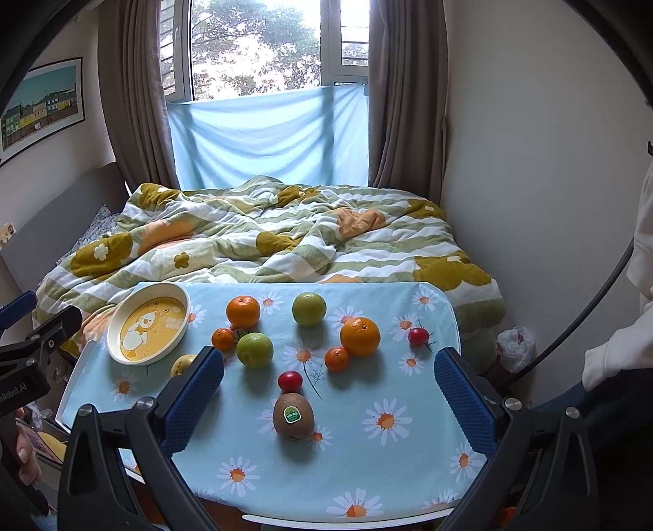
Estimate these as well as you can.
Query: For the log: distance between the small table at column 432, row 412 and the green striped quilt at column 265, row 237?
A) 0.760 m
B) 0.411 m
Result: A) 0.760 m
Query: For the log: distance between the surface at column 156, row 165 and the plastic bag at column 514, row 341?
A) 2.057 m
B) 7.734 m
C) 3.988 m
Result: A) 2.057 m
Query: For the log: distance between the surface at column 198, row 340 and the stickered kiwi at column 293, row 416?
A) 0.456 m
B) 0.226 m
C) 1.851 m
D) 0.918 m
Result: B) 0.226 m
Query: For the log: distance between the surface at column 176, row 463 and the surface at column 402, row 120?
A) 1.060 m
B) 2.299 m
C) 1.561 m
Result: C) 1.561 m
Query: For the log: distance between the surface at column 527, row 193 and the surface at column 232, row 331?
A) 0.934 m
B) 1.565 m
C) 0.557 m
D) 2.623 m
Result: A) 0.934 m
